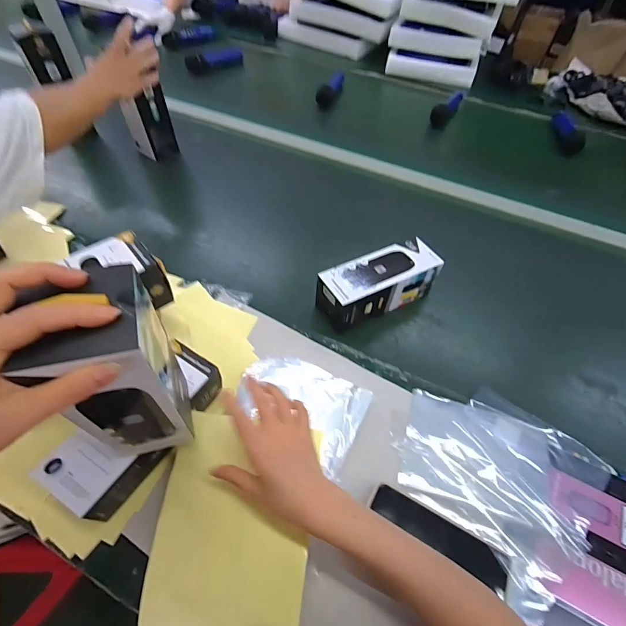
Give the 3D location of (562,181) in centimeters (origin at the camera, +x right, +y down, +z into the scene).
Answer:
(74.2, -37.9, 106.7)

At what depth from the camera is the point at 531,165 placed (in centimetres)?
114.2

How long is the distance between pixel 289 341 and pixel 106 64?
620mm

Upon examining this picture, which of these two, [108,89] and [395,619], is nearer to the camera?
[395,619]

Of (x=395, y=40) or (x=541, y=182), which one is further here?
(x=395, y=40)

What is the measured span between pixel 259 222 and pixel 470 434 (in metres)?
0.780

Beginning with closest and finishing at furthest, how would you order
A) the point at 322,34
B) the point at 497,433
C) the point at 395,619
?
the point at 395,619, the point at 497,433, the point at 322,34

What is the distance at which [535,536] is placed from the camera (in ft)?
1.214

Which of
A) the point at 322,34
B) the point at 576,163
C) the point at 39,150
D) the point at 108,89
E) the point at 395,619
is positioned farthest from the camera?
the point at 322,34

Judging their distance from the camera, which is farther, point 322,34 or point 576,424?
point 322,34

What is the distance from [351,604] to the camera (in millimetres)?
338

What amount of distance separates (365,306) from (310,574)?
0.370m

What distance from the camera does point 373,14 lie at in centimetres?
131.2

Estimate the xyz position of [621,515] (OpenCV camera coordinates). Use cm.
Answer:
(37.6, 25.0, 39.6)

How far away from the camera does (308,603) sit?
33.1 cm

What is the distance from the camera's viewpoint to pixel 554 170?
3.553 ft

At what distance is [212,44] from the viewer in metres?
1.456

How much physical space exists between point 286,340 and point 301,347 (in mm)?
28

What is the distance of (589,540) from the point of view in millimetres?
376

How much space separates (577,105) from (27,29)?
5.053ft

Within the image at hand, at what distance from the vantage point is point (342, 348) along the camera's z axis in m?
0.529

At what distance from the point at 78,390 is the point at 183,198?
852mm

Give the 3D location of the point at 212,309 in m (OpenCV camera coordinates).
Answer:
(-0.166, 0.000, 0.556)
